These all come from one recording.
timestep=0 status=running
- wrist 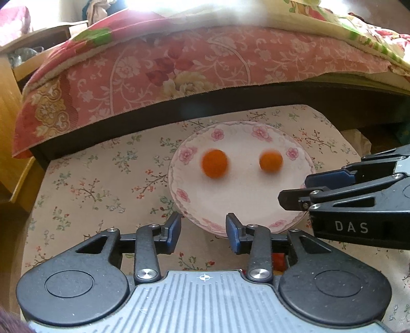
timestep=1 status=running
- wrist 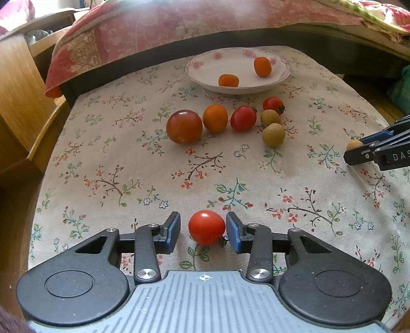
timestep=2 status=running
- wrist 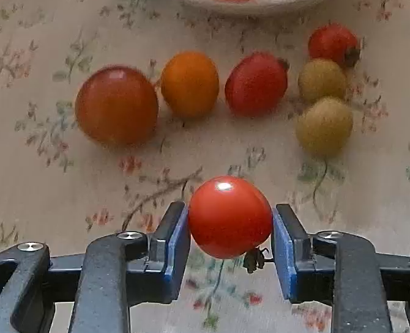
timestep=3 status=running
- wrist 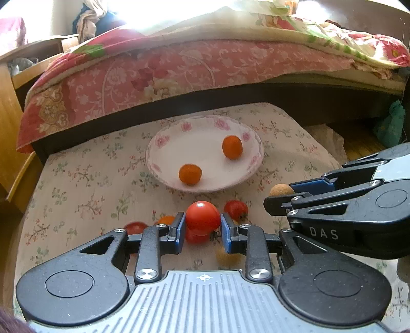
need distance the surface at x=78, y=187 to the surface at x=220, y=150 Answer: about 25.9 centimetres
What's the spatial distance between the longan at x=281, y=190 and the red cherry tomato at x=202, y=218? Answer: about 8.2 centimetres
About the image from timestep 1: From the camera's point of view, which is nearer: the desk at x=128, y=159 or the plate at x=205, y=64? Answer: the desk
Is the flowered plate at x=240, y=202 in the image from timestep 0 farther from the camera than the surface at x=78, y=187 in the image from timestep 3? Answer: no
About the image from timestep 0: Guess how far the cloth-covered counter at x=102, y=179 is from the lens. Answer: about 27.1 centimetres
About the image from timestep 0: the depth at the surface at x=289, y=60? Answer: about 29.4 centimetres
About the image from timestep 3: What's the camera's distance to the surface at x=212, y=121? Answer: about 35.4 centimetres
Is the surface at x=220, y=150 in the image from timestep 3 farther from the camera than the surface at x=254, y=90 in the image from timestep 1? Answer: yes
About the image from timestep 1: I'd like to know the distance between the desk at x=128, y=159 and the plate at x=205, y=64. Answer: about 24.2 centimetres
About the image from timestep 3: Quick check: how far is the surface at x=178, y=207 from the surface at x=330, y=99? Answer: about 59.8 centimetres
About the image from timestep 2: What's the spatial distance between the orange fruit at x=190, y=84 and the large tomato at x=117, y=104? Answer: about 3.9 centimetres
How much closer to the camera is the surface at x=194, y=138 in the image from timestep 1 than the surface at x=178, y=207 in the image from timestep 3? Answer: 4.0 centimetres
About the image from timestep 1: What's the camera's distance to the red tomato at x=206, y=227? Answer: about 14.0 centimetres
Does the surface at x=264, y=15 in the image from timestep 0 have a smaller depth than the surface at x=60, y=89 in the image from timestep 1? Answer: yes
